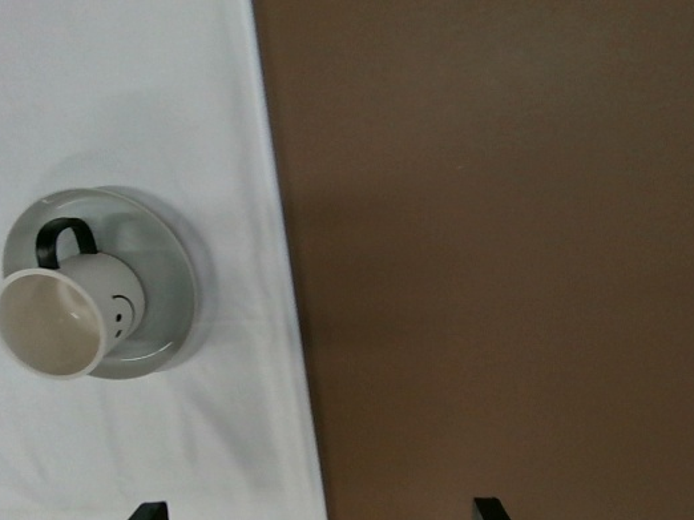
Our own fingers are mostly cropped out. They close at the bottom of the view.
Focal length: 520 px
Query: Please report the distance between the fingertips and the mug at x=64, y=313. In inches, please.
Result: 17.3 inches
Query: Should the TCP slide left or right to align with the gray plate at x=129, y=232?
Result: left
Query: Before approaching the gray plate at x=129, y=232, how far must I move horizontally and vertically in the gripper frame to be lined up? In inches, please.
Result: left by 7.6 inches; up by 4.1 inches
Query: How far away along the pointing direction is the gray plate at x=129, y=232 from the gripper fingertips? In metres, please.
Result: 0.318 metres
